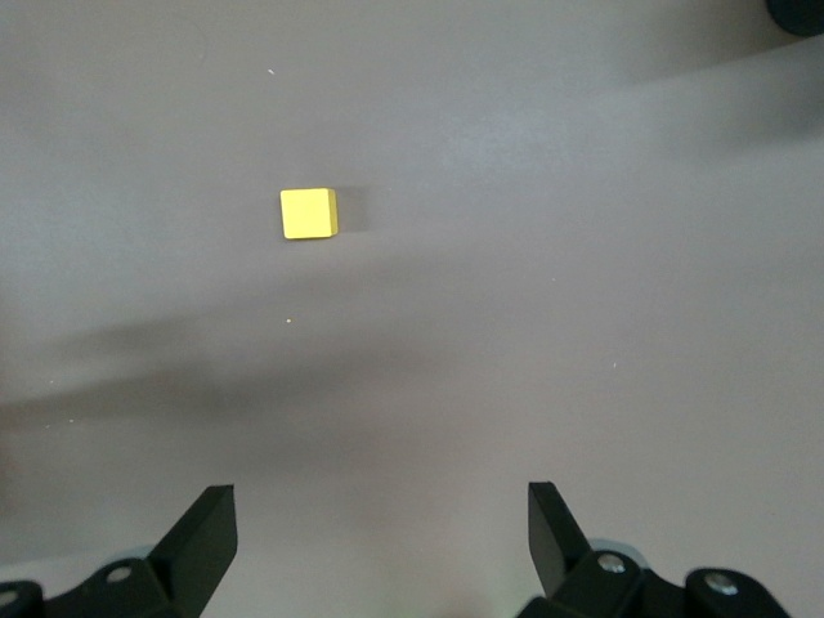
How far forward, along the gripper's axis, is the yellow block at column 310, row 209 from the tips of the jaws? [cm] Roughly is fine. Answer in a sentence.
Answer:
The along-axis distance from the fingertips to the yellow block at column 310, row 209 works out to 36 cm.
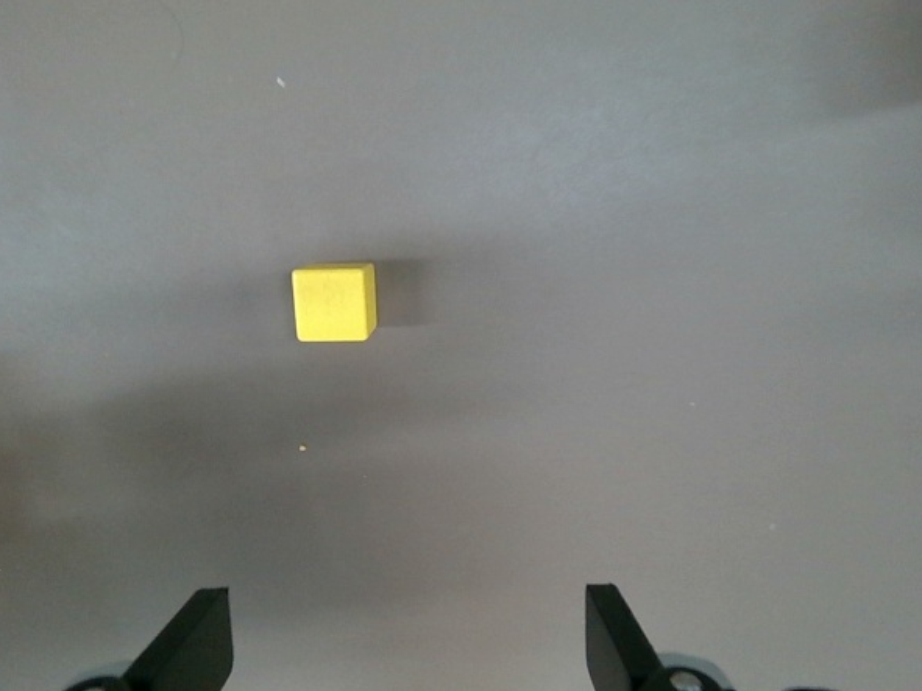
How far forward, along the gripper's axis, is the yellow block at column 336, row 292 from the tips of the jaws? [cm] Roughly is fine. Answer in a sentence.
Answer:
The along-axis distance from the fingertips to the yellow block at column 336, row 292 works out to 26 cm.
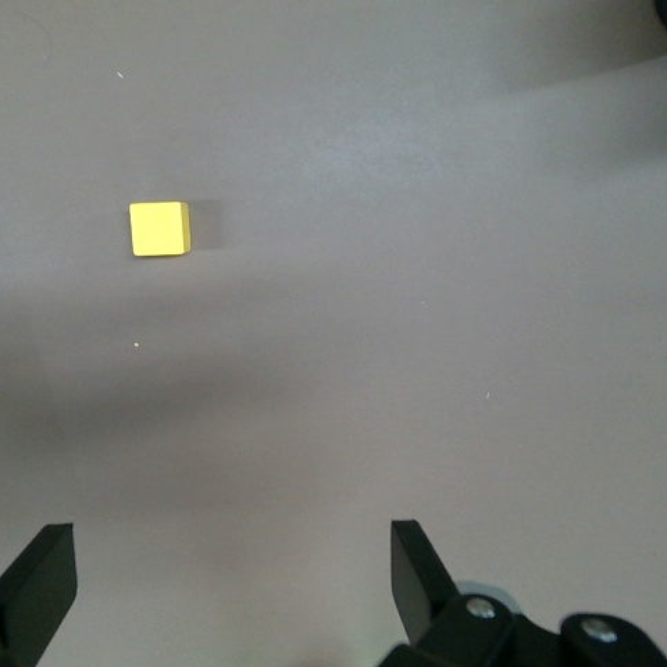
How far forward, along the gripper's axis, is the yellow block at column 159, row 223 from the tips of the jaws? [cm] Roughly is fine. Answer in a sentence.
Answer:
The along-axis distance from the fingertips to the yellow block at column 159, row 223 works out to 36 cm.
